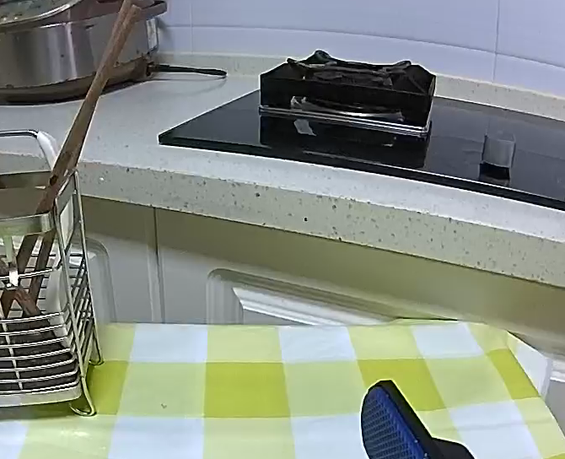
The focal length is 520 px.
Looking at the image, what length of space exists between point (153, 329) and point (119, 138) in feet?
0.830

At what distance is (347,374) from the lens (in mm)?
372

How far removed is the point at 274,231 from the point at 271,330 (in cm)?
9.8

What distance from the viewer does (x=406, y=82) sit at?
603 millimetres

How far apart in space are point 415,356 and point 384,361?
0.028m

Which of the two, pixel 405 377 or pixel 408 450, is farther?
pixel 405 377

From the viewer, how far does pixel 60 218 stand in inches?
10.43

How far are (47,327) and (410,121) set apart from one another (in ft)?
1.543

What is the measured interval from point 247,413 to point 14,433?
0.506 ft

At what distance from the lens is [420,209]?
1.333 feet

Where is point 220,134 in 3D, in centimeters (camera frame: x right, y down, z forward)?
(-6.5, -10.3, 55.4)

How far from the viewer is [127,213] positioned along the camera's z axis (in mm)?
525

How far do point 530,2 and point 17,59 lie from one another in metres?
0.886

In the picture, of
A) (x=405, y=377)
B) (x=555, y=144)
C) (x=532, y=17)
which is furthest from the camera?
(x=532, y=17)

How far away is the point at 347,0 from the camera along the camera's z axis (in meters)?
0.910

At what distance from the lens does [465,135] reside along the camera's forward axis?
621 millimetres

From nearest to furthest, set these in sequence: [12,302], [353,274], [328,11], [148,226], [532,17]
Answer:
[12,302] < [353,274] < [148,226] < [532,17] < [328,11]

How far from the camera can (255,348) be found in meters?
0.393

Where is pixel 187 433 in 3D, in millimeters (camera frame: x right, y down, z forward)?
(-56, 128, 306)

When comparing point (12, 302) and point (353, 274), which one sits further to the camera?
point (353, 274)

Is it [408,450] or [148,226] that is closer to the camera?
[408,450]

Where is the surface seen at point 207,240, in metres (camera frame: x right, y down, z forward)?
(-0.073, 0.010, 0.507)

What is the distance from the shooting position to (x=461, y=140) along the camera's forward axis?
0.594 meters
